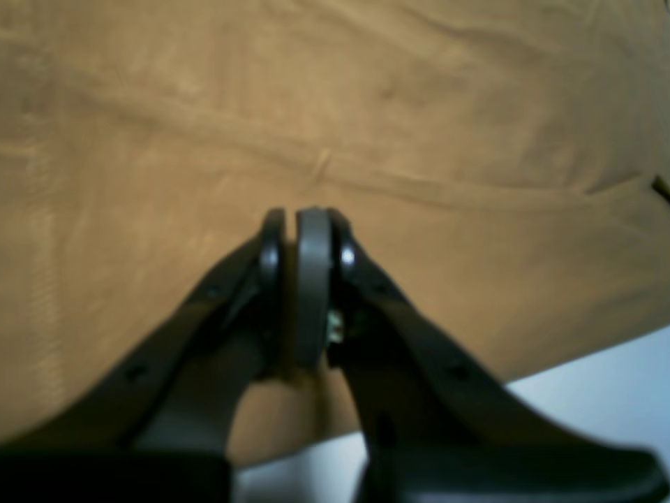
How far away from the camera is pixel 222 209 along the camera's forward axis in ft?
0.406

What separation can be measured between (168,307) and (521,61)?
22.6 cm

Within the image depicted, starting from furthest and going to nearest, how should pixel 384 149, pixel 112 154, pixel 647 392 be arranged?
pixel 647 392
pixel 384 149
pixel 112 154

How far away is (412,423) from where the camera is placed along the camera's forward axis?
0.222ft

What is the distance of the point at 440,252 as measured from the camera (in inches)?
6.96

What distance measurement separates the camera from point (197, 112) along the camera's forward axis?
0.124 metres

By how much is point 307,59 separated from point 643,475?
6.05 inches

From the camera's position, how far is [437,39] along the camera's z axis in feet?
0.622

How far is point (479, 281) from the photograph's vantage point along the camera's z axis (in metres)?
0.187

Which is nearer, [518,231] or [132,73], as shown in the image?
[132,73]

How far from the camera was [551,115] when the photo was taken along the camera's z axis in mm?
230

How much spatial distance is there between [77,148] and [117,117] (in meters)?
0.015

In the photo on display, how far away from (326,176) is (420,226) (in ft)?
0.165

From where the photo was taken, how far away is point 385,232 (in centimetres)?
16.2

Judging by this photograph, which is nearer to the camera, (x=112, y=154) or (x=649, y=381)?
(x=112, y=154)

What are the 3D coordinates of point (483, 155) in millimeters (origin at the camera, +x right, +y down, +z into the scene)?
(73, -48, 196)

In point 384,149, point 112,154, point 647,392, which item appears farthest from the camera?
point 647,392

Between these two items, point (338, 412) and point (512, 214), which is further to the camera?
point (512, 214)

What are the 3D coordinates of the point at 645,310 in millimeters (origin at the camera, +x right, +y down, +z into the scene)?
(197, 38, 258)

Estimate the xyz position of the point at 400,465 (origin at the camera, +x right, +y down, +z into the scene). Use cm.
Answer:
(0.7, 2.3, 4.1)

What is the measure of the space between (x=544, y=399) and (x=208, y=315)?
197 millimetres

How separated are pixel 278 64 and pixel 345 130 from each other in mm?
36

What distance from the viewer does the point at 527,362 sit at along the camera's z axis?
0.201 metres
